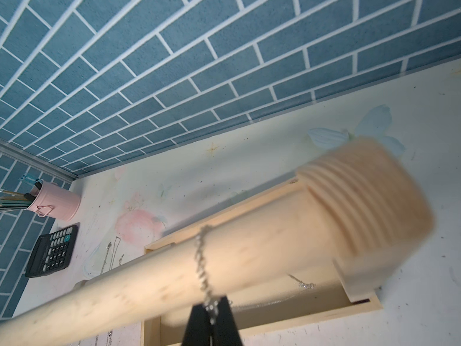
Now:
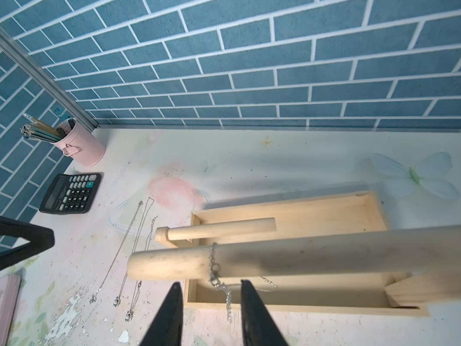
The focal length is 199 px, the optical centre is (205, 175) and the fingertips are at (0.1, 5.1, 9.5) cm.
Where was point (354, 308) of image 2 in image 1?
[311, 315]
